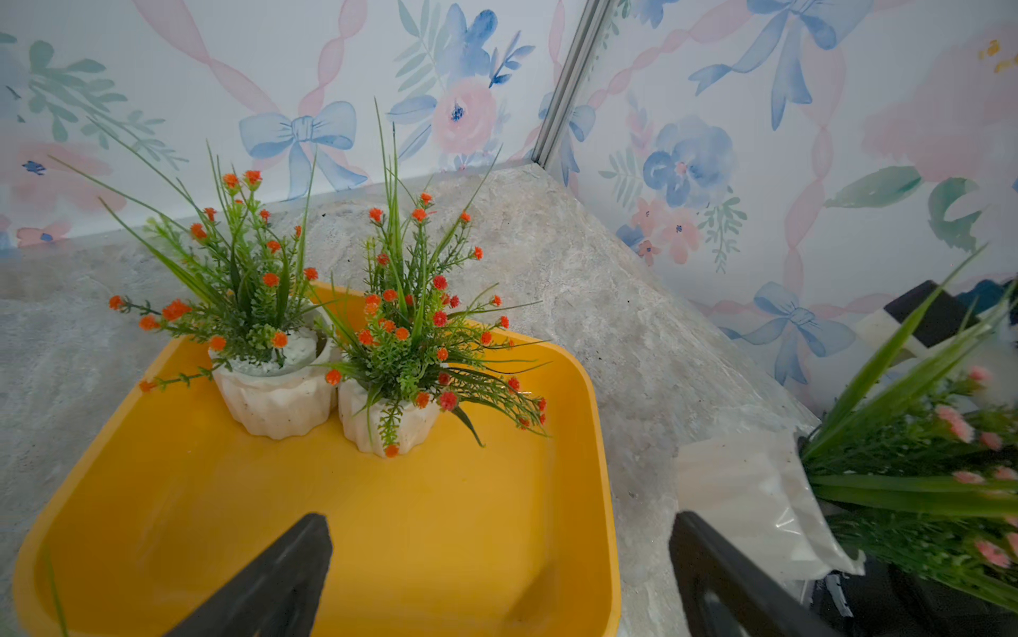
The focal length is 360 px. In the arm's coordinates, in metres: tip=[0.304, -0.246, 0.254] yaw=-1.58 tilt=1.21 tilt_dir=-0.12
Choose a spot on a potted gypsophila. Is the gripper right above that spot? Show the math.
Potted gypsophila: pixel (235, 257)
Spot straight below the gripper: (408, 613)
Gap right in the picture: about -0.148 m
Gap up in the picture: about 0.150 m
Picture right, in the arm's axes = (cos(yaw), sin(yaw)) = (cos(-1.58), sin(-1.58)) = (-0.009, -1.000)
Picture up, in the arm's axes = (-sin(yaw), cos(yaw)) = (1.000, -0.009)
Move = gap right * picture right + gap up * picture up = -0.148 * (-0.009, -1.000) + 0.150 * (1.000, -0.009) = (0.151, 0.147) m
Target = tip + move = (0.304, -0.246) + (0.151, 0.147) = (0.455, -0.099) m
Distance to move = sqrt(0.151^2 + 0.147^2) = 0.211 m
Lined up (within 0.02 m)? 0.211 >= 0.02, so no
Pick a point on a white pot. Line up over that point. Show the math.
White pot: pixel (419, 419)
Spot straight below the gripper: (408, 613)
Gap right in the picture: about -0.018 m, after correcting for the viewing angle (in raw pixels, the point is right of the landing spot)
Gap up in the picture: about 0.113 m
Picture right, in the arm's axes = (cos(yaw), sin(yaw)) = (cos(-1.58), sin(-1.58)) = (-0.009, -1.000)
Picture up, in the arm's axes = (-sin(yaw), cos(yaw)) = (1.000, -0.009)
Move = gap right * picture right + gap up * picture up = -0.018 * (-0.009, -1.000) + 0.113 * (1.000, -0.009) = (0.113, 0.017) m
Target = tip + move = (0.304, -0.246) + (0.113, 0.017) = (0.417, -0.229) m
Distance to move = sqrt(0.113^2 + 0.017^2) = 0.114 m
Lined up already (within 0.02 m)? 0.114 >= 0.02, so no
